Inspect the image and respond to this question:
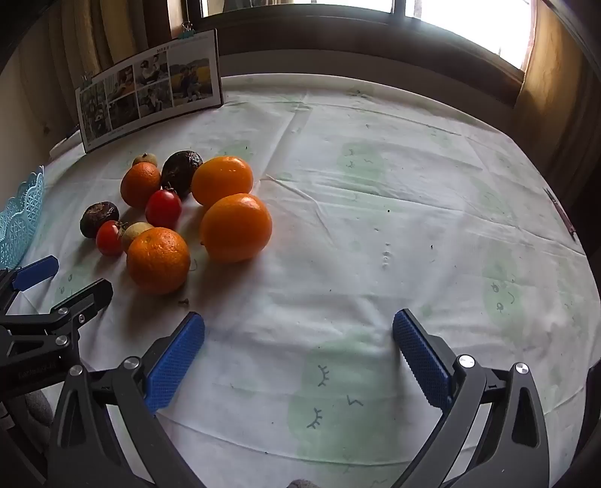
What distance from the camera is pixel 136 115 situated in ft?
0.879

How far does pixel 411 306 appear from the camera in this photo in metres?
0.114

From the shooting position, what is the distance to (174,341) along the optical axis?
0.080 m

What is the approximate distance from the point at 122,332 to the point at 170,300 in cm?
4.2

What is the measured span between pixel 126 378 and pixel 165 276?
0.062m

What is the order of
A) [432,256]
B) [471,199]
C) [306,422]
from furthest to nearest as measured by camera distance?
[471,199]
[432,256]
[306,422]

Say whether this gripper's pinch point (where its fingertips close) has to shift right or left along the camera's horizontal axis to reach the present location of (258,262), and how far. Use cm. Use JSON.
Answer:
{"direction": "left", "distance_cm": 2.5}

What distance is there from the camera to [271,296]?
120mm

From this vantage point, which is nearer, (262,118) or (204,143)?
(204,143)

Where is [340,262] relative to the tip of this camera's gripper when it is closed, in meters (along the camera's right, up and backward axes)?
(0.023, 0.027, -0.002)

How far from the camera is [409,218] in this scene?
153 mm

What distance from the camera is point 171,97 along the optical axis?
0.881 ft

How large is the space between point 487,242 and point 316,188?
14.8cm

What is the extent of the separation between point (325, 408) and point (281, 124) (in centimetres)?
26.9

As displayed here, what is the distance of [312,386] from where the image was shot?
3.67 inches

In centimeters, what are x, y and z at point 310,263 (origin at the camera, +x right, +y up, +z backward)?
(0.7, -1.0, -13.2)

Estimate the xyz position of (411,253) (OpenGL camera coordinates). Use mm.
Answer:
(72, -4, -135)

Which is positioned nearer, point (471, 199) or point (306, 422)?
point (306, 422)

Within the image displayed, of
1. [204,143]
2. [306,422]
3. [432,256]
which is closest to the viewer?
[306,422]

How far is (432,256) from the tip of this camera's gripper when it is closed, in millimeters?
92

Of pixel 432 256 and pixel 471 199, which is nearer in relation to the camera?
pixel 432 256

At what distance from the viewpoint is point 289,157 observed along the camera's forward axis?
19.8 centimetres

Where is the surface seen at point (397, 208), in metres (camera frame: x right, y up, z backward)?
(0.074, 0.028, -0.159)

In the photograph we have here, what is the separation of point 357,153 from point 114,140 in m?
0.402

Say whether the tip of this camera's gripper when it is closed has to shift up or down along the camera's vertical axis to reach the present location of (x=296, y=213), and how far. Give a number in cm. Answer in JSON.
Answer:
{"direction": "up", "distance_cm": 5.9}

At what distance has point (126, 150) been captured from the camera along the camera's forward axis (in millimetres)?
240
